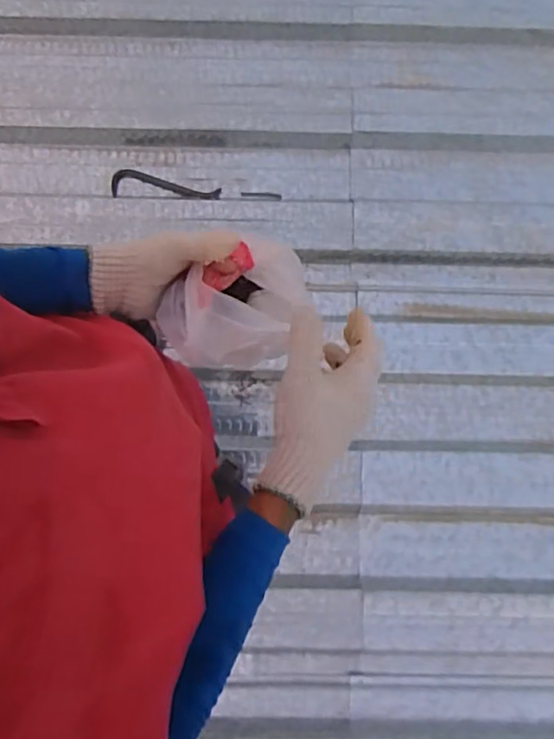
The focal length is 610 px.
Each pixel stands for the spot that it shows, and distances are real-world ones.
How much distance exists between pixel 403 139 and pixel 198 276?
1.26m

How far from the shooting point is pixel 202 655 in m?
0.46

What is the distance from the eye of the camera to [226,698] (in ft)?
4.78

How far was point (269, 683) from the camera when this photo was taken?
4.840ft

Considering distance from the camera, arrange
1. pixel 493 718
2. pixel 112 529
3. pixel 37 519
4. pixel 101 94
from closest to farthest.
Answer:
pixel 37 519, pixel 112 529, pixel 493 718, pixel 101 94

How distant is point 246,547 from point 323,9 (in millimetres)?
1663

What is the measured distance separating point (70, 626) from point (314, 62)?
67.77 inches

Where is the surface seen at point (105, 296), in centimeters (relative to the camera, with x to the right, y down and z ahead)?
(-16.6, -7.1, 58.3)

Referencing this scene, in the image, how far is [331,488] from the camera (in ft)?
4.92

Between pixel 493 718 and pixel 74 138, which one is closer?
pixel 493 718

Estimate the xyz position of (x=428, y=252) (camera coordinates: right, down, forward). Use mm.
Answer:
(405, -315, 1614)

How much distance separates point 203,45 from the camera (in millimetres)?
1683

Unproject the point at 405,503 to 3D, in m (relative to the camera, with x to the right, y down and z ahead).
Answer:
(0.313, 0.323, 1.497)

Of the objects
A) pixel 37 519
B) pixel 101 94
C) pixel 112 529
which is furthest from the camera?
pixel 101 94

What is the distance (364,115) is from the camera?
1610 mm

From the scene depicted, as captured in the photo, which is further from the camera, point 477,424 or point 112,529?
point 477,424

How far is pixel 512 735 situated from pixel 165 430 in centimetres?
140.6

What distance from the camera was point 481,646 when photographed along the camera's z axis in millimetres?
1475

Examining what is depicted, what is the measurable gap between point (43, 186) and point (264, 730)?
4.905 feet

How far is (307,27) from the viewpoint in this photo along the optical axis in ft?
5.48

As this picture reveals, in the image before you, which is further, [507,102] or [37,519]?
[507,102]

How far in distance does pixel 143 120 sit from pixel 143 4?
0.36 metres

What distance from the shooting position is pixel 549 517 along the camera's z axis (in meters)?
1.54
